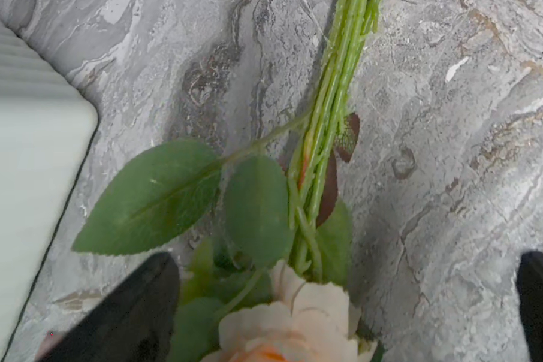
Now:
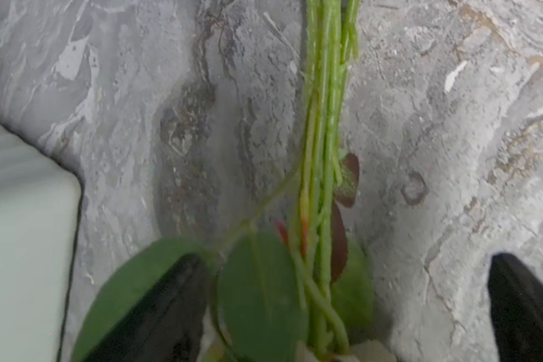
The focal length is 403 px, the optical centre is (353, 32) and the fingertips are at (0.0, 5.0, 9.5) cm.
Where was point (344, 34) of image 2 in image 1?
[368, 11]
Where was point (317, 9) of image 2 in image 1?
out of view
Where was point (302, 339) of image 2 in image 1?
[284, 258]
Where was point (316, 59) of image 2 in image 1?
[340, 28]
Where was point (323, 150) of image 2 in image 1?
[332, 103]
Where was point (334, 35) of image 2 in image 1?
[359, 9]
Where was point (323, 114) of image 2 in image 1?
[338, 72]
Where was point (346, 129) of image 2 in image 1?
[353, 98]
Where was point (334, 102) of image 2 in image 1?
[349, 64]
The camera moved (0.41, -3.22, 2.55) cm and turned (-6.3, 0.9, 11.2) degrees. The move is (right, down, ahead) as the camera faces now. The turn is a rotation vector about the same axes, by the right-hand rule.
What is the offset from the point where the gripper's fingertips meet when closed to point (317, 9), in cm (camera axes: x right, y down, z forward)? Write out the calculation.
Same point in image 1: out of view, so can't triangulate
Depth by eye ~ 18.0 cm
Right of the camera = (x - centre x) * depth / focal length = (317 - 353) * 18.0 / 403 = -1.6 cm
Down from the camera = (y - centre y) * depth / focal length = (9 - 32) * 18.0 / 403 = -1.0 cm
Offset = (right, down, depth) - fingertips = (-1.6, -1.0, 18.0) - (0.0, 5.0, 9.5) = (-1.6, -6.0, 8.5) cm
If I closed now, would that point be between the fingertips? no
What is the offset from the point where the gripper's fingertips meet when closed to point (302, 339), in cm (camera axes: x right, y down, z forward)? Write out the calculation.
Same point in image 1: (284, 258)
Lens distortion: small
With the camera's turn undone = (284, 258) rotated by (6.3, -0.9, -11.2) degrees = (320, 213)
Disparity in y = 213 - 339 = -126 px
Pixels from centre = 213 - 32 = 181 px
Depth = (focal length * move down - pixels from centre * move ahead) / disparity = (403 * (-3.22) - 181 * 2.55) / (-126) = (-1297.66 - 461.55) / (-126) = -1759.21 / (-126) = 14.0 cm
Right of the camera ~ -1.8 cm
Down from the camera ~ 10.0 cm
Offset = (right, down, depth) - fingertips = (-1.8, 10.0, 14.0) - (0.0, 5.0, 9.5) = (-1.8, 5.0, 4.5) cm
If I closed now, would that point be between the fingertips? no
